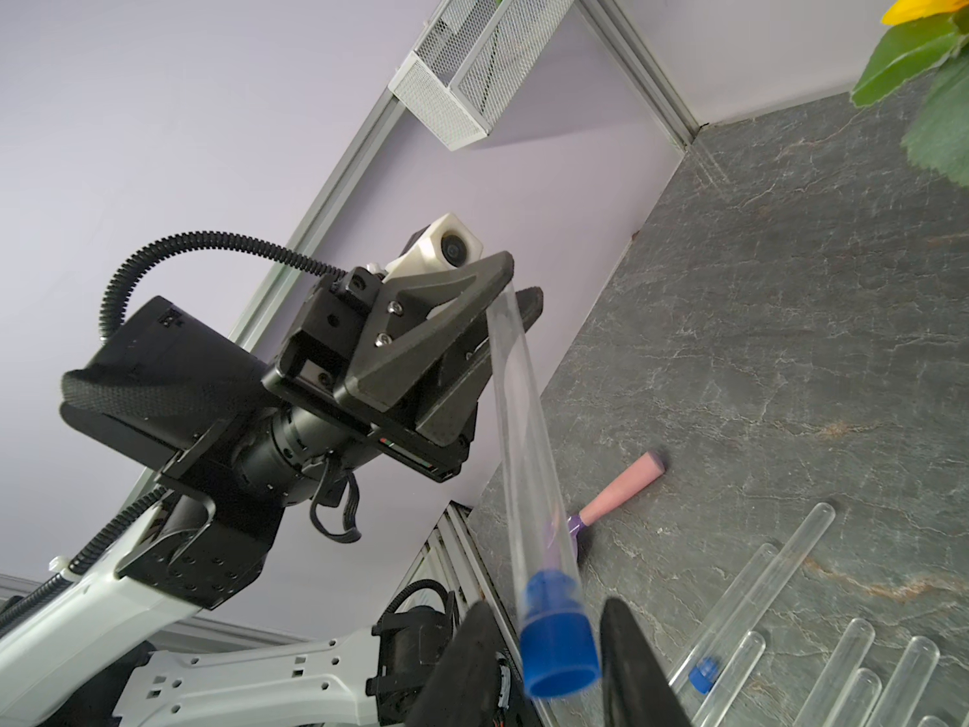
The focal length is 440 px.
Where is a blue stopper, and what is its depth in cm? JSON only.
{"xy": [555, 639], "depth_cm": 8.2}
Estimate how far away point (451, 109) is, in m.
0.484
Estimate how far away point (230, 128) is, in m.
0.503
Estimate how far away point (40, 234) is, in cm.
46.3
